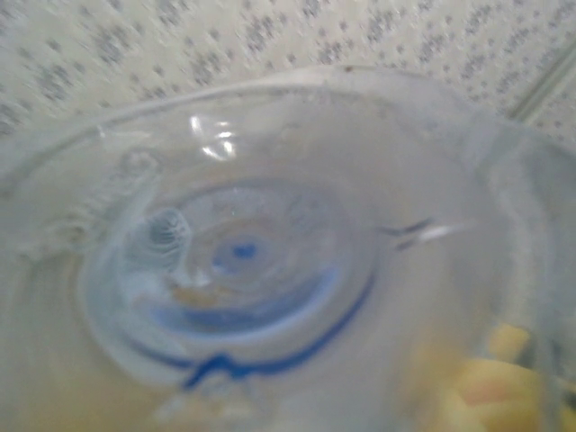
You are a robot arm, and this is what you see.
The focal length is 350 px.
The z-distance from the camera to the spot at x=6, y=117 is 441 mm.
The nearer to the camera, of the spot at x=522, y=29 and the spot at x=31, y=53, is the spot at x=31, y=53.
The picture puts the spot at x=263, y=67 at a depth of 508 mm.
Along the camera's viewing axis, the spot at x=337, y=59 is 539 mm out.
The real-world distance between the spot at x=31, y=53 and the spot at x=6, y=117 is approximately 95 mm.
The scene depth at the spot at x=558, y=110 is 710 mm.
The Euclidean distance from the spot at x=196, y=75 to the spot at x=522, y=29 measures 572 mm.
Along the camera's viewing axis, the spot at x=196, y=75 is 484 mm out.
